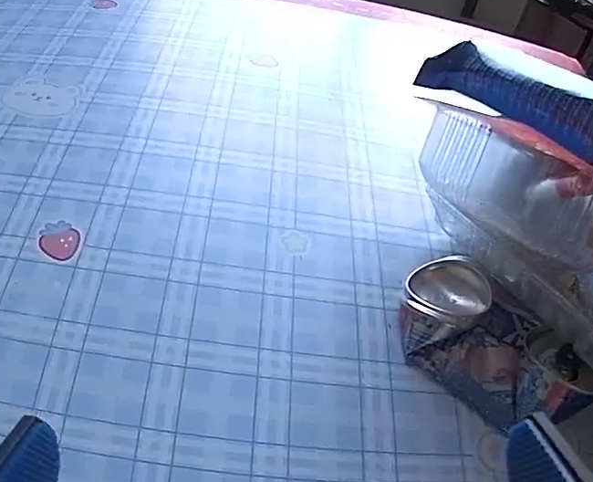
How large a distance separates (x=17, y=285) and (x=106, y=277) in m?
0.05

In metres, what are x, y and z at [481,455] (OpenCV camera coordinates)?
(0.094, 0.107, 0.258)

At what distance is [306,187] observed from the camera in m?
0.37

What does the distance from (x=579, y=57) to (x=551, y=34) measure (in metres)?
0.09

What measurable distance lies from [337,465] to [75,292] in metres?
0.16

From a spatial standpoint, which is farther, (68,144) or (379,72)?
(379,72)

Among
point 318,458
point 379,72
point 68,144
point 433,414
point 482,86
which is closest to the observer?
point 318,458

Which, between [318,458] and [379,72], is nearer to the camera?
[318,458]

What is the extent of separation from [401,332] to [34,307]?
0.645ft

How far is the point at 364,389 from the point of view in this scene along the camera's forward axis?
274 mm

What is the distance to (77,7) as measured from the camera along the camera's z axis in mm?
491

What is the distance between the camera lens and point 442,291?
0.999 ft

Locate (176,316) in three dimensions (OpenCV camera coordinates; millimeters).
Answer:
(-61, 38, 282)

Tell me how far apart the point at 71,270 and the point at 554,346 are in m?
0.26

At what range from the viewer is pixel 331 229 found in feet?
1.13

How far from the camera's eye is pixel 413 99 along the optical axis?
473 millimetres

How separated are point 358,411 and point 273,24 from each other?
15.61 inches

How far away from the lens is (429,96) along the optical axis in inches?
13.24

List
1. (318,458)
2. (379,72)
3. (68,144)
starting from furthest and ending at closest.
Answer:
(379,72)
(68,144)
(318,458)

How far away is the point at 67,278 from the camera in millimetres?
284

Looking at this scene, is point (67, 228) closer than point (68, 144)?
Yes

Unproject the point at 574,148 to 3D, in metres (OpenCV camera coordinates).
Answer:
(0.134, -0.046, 0.246)

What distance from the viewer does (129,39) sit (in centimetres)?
46.0
